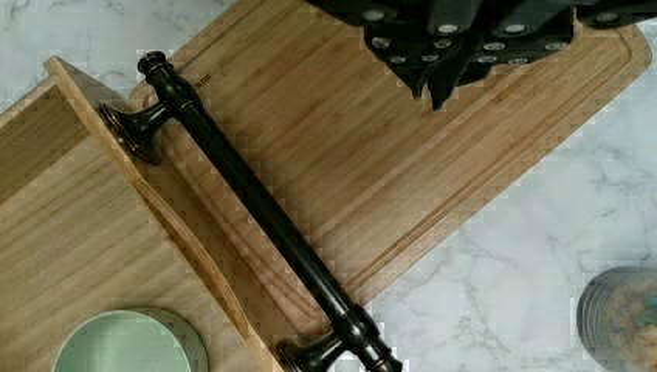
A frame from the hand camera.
<question>Which is more close to camera, pixel (628,343) or pixel (87,76)?</question>
<answer>pixel (628,343)</answer>
<question>Which is more close to camera, pixel (268,219) or pixel (242,258)?</question>
<answer>pixel (268,219)</answer>
<question>Which is more close to camera, pixel (343,301) or pixel (429,165)?</question>
<answer>pixel (343,301)</answer>
<question>how far away is the brown cutting board located at (372,155) from the camera in this shot</question>
<answer>approximately 448 millimetres</answer>
<question>In the actual world, pixel (429,165) is how far from the brown cutting board located at (372,155)?</question>
<answer>approximately 54 millimetres</answer>
<question>Distance between pixel (242,258) and pixel (268,219) please</question>
<answer>approximately 81 millimetres</answer>
<question>From the camera, how far is pixel (628,127)?</question>
<answer>approximately 444 millimetres</answer>
<question>Please determine how far apart pixel (343,301) and pixel (628,127) are.</question>
<answer>approximately 312 millimetres</answer>
